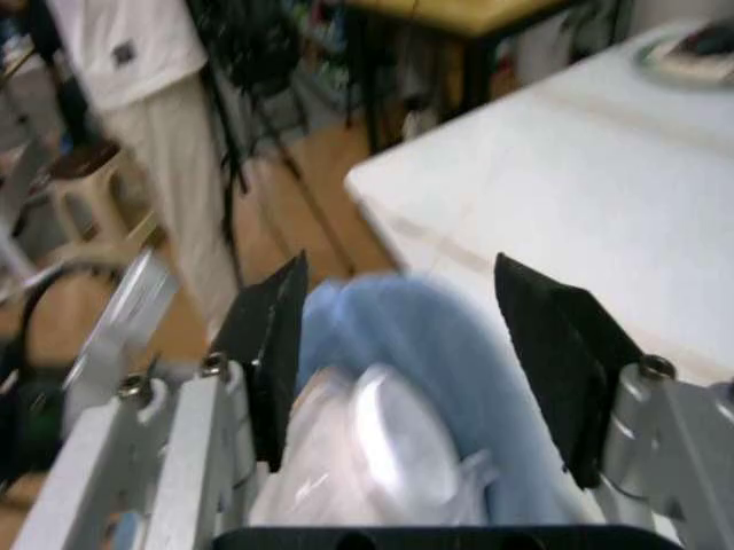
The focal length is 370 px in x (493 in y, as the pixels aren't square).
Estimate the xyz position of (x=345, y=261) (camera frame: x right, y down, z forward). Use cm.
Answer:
(-8.2, -5.1, 175.7)

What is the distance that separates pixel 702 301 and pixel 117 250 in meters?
2.288

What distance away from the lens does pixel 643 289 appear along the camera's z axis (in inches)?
14.48

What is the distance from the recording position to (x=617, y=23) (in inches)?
56.54

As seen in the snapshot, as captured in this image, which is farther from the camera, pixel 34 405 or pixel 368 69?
pixel 368 69

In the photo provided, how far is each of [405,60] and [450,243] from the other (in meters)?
1.669

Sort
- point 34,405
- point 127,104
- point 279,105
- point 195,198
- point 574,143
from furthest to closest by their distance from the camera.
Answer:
point 279,105 > point 195,198 > point 127,104 > point 574,143 > point 34,405

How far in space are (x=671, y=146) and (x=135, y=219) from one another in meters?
2.337

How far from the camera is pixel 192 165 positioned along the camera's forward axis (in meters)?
1.045

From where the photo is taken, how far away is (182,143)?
1.010m

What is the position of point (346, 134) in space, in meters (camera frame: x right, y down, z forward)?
(-0.113, -0.740, 2.587)

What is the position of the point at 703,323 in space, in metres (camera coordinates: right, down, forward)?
(0.308, 0.032, 0.332)

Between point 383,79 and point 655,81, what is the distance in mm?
1799

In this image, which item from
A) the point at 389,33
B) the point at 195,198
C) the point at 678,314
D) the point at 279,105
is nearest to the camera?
the point at 678,314

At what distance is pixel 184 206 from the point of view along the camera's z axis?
3.564ft

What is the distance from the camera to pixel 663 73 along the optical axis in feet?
2.130

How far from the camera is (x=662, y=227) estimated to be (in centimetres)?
41.5

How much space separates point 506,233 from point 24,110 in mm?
3708

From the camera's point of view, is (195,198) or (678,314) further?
(195,198)

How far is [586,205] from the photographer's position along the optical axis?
0.464 meters

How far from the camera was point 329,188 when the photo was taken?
85.78 inches

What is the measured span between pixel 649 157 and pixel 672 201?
0.280 ft

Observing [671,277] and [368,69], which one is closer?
[671,277]
